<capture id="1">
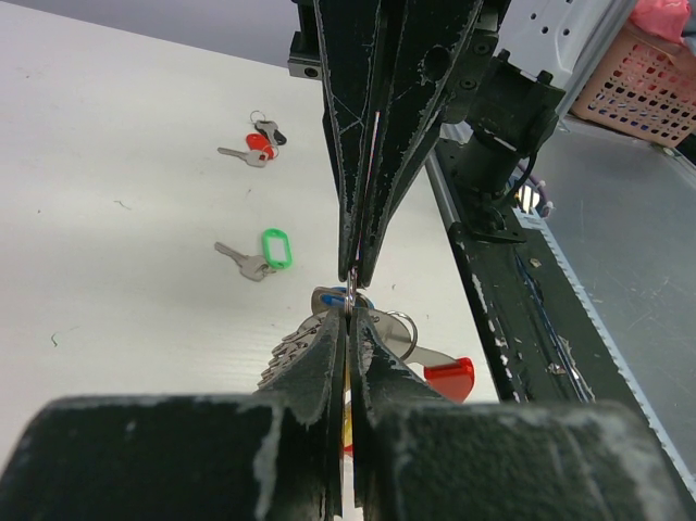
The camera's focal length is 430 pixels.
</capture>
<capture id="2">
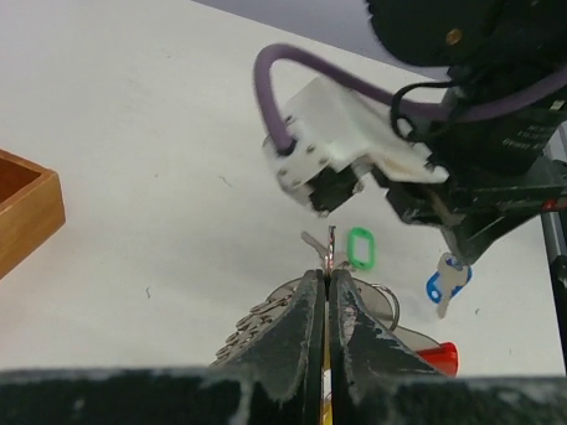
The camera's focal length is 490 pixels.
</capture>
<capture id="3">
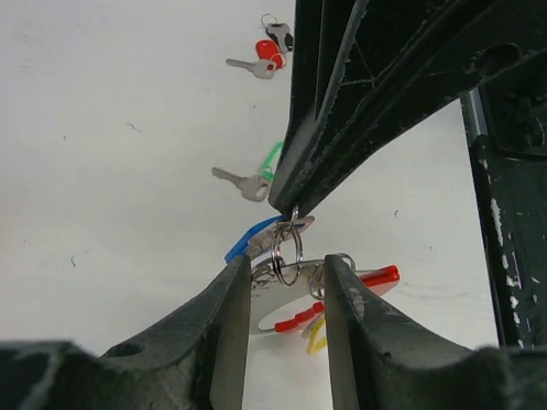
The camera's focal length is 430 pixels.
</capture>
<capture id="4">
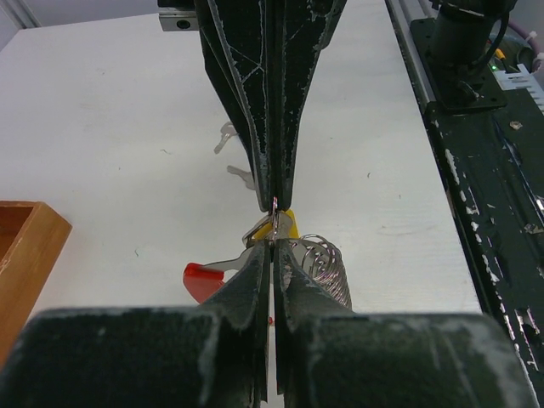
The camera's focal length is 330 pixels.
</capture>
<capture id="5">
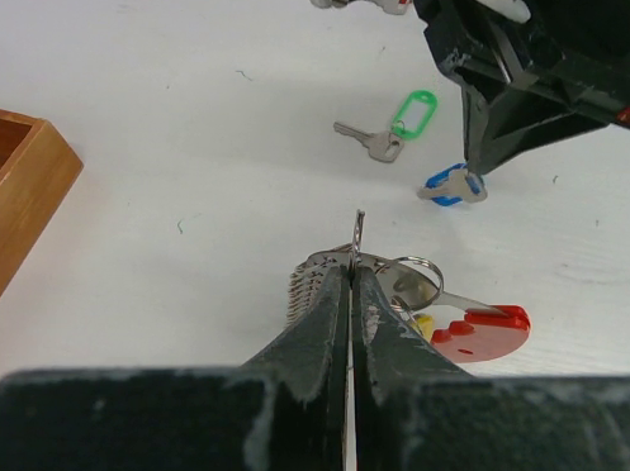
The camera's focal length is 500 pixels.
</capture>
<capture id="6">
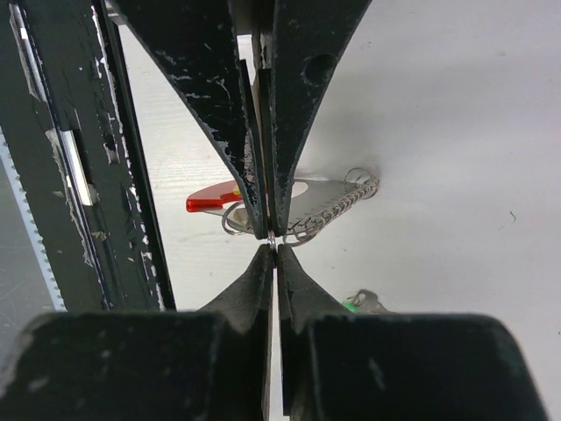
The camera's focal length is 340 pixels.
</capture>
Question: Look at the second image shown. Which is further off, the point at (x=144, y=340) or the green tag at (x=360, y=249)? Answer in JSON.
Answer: {"value": "green tag at (x=360, y=249)"}

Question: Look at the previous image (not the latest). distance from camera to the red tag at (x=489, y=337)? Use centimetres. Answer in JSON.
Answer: {"value_cm": 18.7}

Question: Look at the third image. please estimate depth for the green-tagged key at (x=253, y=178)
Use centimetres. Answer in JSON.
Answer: {"value_cm": 35.8}

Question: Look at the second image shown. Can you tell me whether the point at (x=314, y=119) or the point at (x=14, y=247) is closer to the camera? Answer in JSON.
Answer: {"value": "point at (x=314, y=119)"}

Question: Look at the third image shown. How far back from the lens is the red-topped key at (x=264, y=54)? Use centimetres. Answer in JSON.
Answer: {"value_cm": 44.9}

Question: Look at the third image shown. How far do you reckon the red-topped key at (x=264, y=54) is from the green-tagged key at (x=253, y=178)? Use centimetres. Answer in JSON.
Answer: {"value_cm": 16.3}

